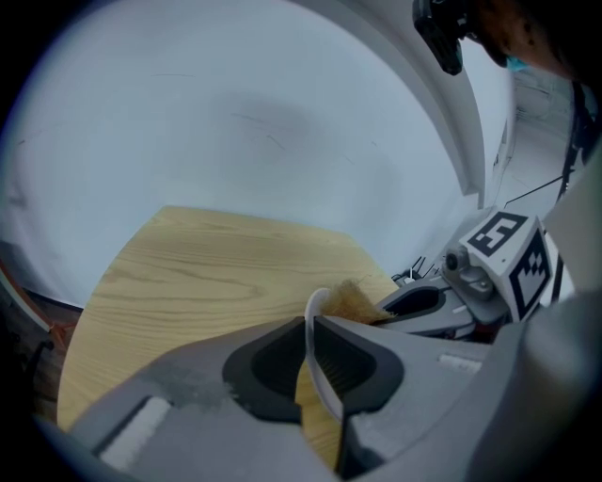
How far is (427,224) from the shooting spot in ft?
2.52

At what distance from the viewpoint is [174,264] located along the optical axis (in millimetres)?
172

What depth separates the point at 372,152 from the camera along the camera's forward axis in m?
0.38

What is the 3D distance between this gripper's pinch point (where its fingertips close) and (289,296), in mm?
108

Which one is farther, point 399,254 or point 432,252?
point 432,252

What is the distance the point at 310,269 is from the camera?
0.28m

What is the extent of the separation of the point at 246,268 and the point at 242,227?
130mm

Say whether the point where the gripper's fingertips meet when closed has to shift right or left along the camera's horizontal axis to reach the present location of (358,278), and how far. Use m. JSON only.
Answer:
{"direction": "right", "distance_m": 0.119}

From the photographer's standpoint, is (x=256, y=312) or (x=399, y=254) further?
(x=399, y=254)

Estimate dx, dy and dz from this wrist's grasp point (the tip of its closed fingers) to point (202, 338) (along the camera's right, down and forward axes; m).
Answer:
(-0.118, 0.050, 0.009)

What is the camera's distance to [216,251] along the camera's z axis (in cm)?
22.8

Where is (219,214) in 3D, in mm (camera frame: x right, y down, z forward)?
(-212, -76, 325)

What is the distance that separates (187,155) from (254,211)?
0.701 ft

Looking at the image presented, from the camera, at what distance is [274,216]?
0.40 metres

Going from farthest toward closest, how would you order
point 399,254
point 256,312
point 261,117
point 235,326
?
point 399,254 > point 261,117 > point 256,312 > point 235,326

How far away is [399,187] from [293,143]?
0.46 m

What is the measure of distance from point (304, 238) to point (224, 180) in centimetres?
24.8

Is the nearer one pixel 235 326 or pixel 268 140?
pixel 235 326

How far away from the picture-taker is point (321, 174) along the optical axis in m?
0.37

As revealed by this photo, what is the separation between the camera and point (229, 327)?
0.14m

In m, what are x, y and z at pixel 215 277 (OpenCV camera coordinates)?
(-0.129, 0.049, 0.188)

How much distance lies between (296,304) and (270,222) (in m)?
0.24

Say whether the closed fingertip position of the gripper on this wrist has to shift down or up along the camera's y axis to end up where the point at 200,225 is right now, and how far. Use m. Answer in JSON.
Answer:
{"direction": "up", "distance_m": 0.094}

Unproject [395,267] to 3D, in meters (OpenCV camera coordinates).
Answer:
(0.667, 0.171, 0.916)

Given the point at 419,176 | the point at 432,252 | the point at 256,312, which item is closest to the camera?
the point at 256,312

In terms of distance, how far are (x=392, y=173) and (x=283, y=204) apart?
1.381ft

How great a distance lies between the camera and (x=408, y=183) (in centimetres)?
49.9
